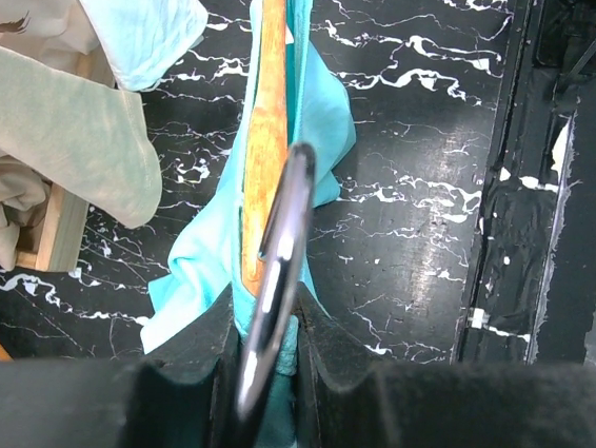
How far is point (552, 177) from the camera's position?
46.3 cm

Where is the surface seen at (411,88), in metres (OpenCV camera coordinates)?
(0.129, -0.155, 0.483)

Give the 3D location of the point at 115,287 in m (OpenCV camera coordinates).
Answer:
(-0.219, 0.076, 0.480)

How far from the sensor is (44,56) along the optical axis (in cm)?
44.9

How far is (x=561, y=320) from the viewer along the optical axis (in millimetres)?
444

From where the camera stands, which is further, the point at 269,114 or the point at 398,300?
the point at 398,300

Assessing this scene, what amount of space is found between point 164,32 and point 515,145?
0.381m

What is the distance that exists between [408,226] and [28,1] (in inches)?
16.70

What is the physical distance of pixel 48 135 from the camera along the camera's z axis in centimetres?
24.0

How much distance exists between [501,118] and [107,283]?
0.493 meters

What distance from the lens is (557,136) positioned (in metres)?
0.467

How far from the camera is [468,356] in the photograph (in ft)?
1.469

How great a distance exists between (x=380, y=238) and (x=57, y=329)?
40.0 centimetres

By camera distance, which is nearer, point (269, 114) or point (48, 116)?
point (269, 114)

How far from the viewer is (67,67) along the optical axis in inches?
18.15

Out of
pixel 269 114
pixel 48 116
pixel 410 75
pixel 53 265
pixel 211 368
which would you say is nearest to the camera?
pixel 211 368

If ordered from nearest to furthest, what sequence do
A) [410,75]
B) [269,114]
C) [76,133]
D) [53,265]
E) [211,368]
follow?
[211,368] → [269,114] → [76,133] → [53,265] → [410,75]

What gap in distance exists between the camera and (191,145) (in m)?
0.493

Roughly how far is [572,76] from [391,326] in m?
0.338

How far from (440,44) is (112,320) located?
501 mm

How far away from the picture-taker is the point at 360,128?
1.582ft

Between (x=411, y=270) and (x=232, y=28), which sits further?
(x=232, y=28)

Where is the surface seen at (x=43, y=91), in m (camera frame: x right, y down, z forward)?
(-0.147, -0.077, 0.231)
